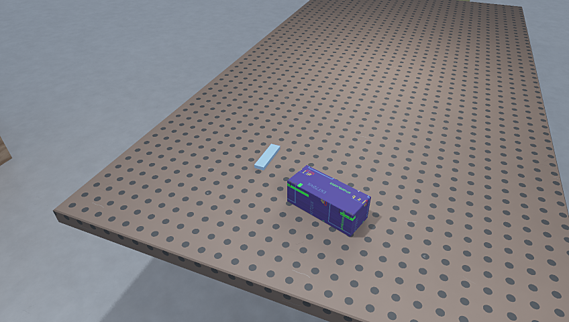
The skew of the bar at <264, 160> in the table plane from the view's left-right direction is 66°.
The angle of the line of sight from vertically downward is 52°.
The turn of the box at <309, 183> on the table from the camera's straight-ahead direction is 50°.
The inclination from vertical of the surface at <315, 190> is 89°.
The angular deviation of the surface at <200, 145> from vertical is 90°.
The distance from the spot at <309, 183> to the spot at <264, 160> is 5.3 in.
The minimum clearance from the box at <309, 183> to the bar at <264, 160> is 3.2 in.
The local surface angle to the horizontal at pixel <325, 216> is 90°.
